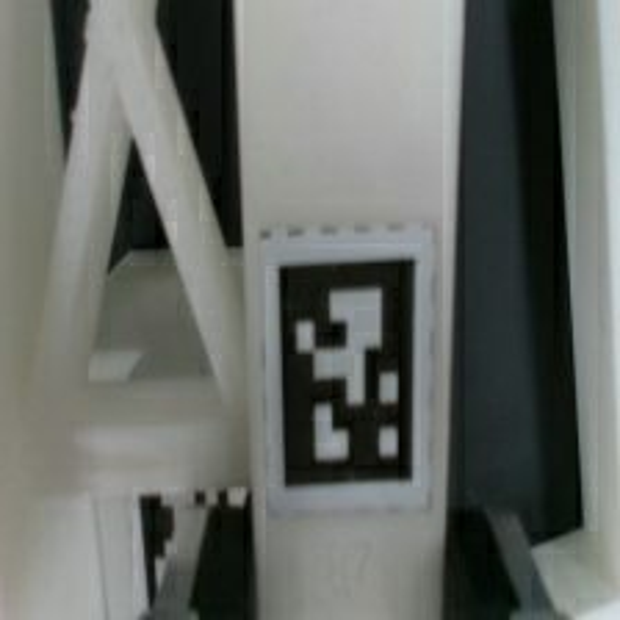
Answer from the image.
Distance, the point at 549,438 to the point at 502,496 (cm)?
2.7 cm

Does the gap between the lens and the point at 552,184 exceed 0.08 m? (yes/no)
yes

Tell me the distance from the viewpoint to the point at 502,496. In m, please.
0.213 m

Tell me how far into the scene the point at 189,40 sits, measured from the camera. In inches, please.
7.0 in

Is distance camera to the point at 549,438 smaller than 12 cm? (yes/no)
no

